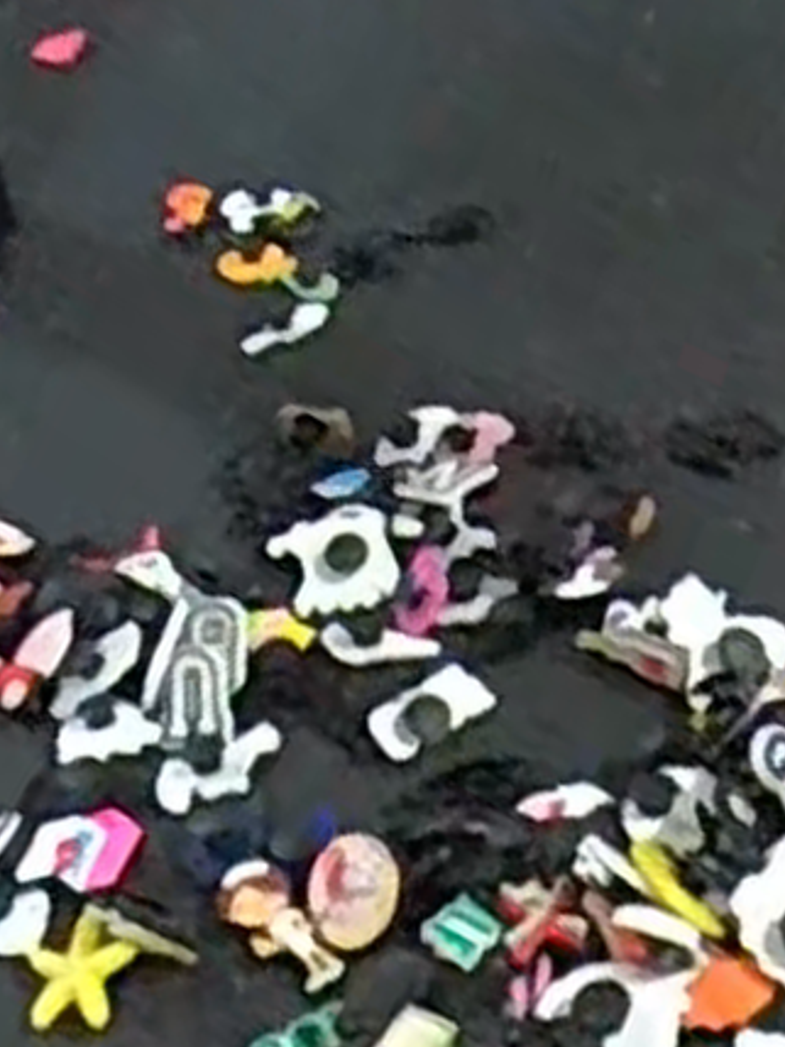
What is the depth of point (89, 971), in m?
0.42
